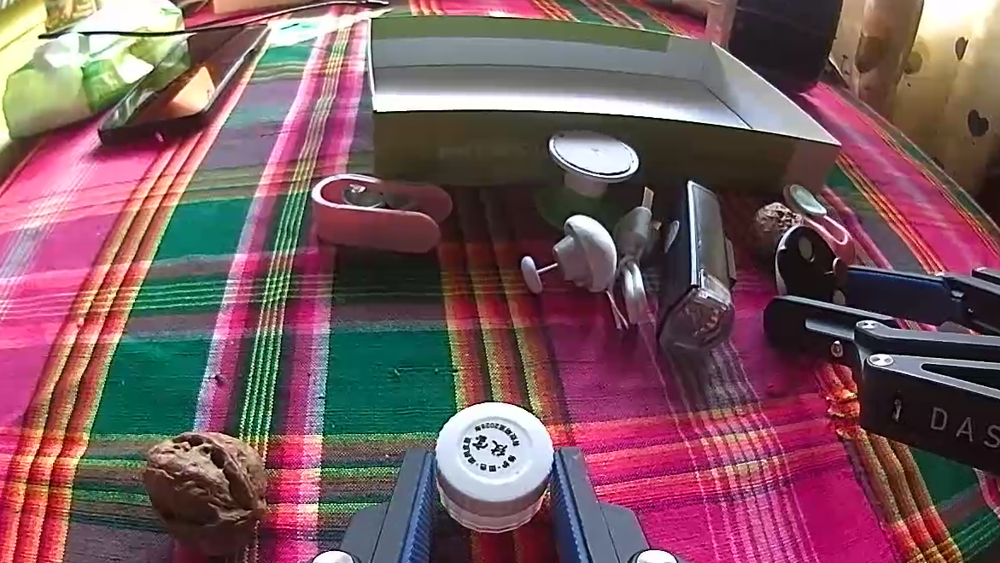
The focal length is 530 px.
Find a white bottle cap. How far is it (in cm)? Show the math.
Location: (494, 456)
Endpoints: (494, 402), (494, 532)
Size in the image = 532 - 402 = 130 px
Actual size ≈ 3.0 cm
Distance = focal length * actual size / size in the image = 530 * 3.0 / 130 = 12.2 cm
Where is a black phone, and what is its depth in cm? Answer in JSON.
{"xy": [185, 85], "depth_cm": 26.1}
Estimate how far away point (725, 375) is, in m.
0.161
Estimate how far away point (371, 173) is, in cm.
21.4
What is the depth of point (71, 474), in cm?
11.2
